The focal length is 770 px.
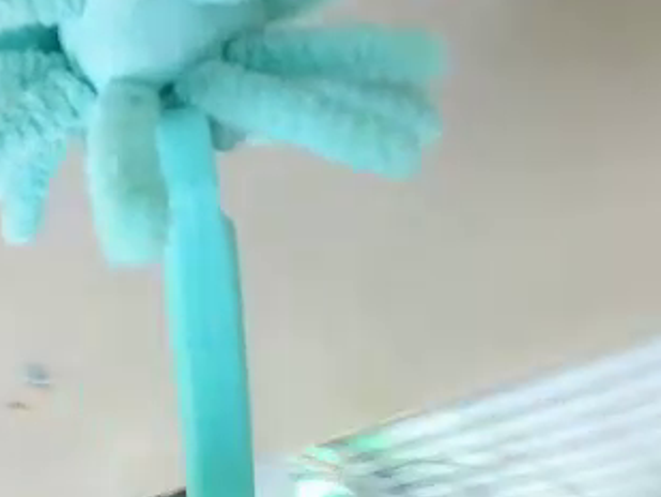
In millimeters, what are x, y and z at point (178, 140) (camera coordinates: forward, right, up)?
(106, -21, 15)

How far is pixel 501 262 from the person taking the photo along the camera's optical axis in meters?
0.312

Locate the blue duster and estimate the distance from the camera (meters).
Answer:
(157, 7), 0.108 meters

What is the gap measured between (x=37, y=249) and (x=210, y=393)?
0.334 metres

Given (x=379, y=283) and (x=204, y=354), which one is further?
(x=379, y=283)

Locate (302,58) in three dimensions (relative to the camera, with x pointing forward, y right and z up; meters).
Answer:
(0.119, -0.004, 0.030)

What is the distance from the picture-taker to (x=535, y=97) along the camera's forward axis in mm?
254

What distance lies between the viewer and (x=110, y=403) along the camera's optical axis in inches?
20.00

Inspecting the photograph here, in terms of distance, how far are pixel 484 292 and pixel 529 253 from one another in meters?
0.032

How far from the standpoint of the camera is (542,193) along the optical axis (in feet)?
0.920

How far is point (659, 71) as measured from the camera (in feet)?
0.755

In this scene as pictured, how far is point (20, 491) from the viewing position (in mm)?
722

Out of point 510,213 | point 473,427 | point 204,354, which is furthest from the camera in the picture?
point 473,427

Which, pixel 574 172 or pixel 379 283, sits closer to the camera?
pixel 574 172

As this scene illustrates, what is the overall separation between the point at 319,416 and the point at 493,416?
0.244 metres

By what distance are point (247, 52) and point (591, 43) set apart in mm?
153

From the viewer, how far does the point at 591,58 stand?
0.236 metres

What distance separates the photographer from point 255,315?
0.388 m
